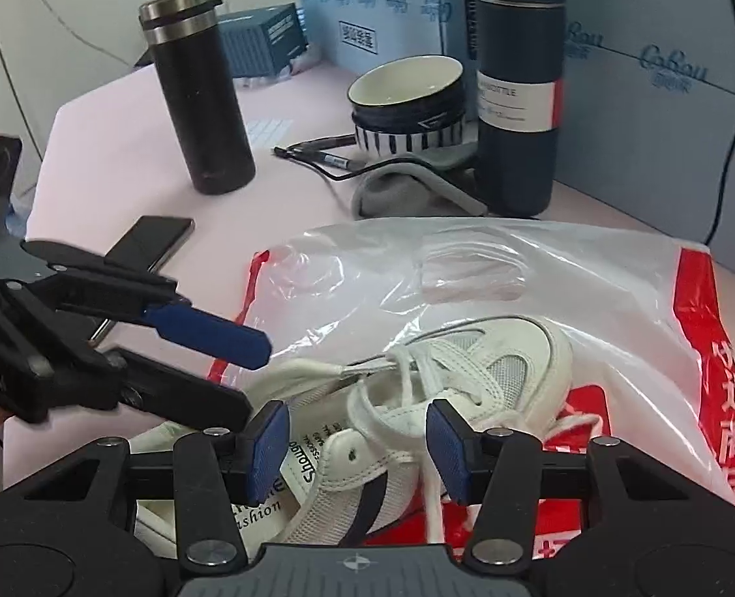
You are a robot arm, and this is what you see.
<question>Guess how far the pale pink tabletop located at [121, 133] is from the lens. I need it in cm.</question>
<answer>Estimated at 67.4 cm.</answer>
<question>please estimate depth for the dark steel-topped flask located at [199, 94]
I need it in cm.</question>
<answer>The dark steel-topped flask located at [199, 94] sits about 40.5 cm away.</answer>
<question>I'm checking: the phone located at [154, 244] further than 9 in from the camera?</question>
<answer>Yes</answer>
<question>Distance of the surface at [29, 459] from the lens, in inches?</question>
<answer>It's about 10.2 in away.</answer>
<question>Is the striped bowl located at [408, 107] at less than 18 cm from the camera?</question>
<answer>No</answer>
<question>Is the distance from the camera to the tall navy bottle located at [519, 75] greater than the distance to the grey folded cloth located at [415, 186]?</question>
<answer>No</answer>
